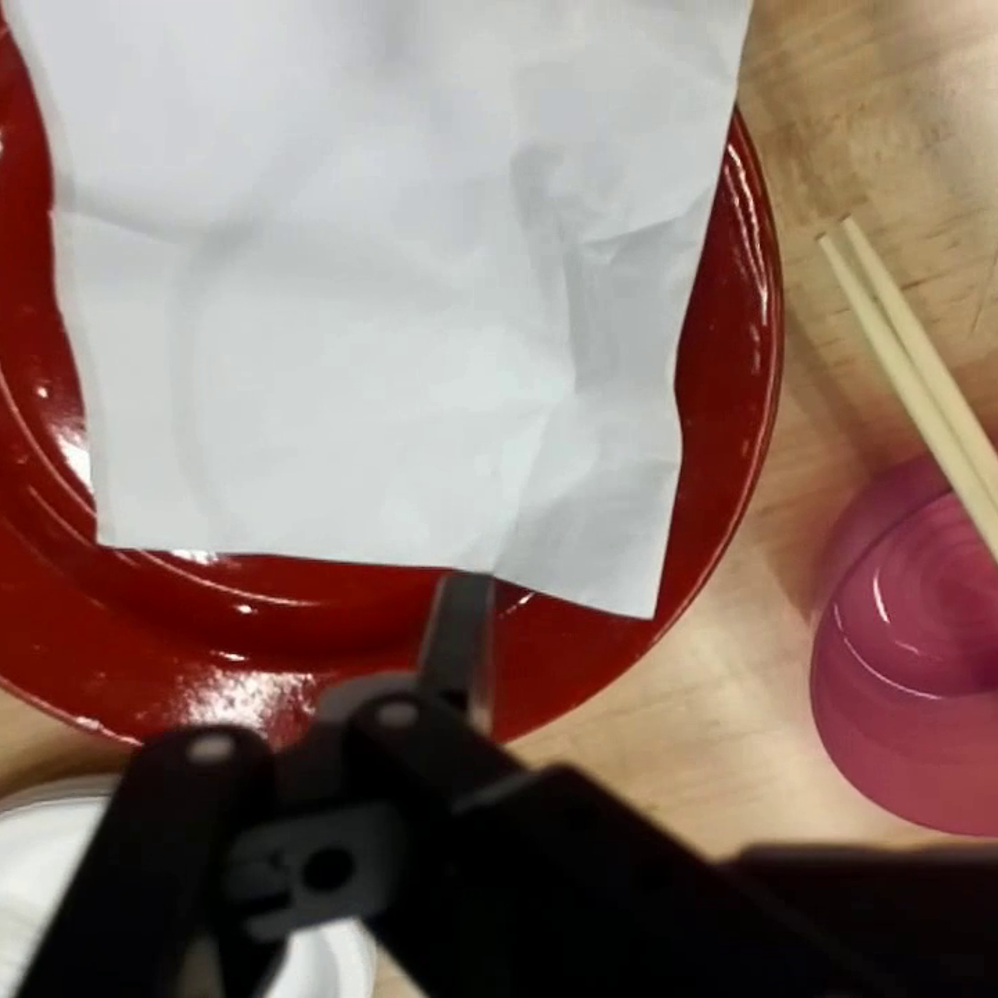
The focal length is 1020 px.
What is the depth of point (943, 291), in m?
0.276
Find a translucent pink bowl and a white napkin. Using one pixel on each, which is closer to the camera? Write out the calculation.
Translucent pink bowl: pixel (946, 739), depth ≈ 31.3 cm
White napkin: pixel (384, 185), depth ≈ 25.2 cm
Compare the depths: 25.2 < 31.3
Closer to the camera: white napkin
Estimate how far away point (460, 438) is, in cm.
28.1
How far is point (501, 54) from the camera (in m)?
0.234
